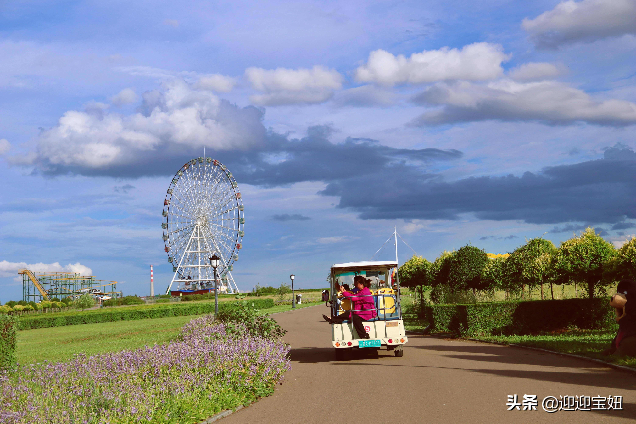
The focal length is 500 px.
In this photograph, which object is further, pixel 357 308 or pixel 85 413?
pixel 357 308

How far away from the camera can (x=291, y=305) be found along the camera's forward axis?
58.2 m

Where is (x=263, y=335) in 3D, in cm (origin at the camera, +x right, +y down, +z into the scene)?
(-140, 317, 1284)

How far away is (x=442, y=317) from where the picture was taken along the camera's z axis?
18.1m

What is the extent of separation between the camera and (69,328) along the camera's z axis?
1417 inches

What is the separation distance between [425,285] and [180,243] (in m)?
40.9

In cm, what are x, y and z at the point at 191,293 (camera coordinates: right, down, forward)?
(-1941, 1253, 7681)

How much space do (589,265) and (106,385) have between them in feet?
49.3

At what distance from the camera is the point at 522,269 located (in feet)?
67.5

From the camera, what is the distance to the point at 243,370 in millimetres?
8414

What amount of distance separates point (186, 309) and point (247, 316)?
3372 cm

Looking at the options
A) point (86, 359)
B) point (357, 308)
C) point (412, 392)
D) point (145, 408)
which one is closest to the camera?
point (145, 408)

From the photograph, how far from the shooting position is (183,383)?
23.8ft

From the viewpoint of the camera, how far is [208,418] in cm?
681

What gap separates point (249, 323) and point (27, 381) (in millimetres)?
5148

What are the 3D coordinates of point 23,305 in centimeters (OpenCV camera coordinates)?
(-4053, 1287, 6906)

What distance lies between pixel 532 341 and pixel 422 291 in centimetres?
1466

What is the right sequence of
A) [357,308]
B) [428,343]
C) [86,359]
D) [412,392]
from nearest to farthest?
[412,392] < [86,359] < [357,308] < [428,343]

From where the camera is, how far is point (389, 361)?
466 inches

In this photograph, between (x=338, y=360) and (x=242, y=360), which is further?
(x=338, y=360)

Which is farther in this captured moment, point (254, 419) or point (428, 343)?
point (428, 343)

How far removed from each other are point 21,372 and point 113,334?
52.6 feet

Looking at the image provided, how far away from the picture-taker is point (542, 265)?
730 inches
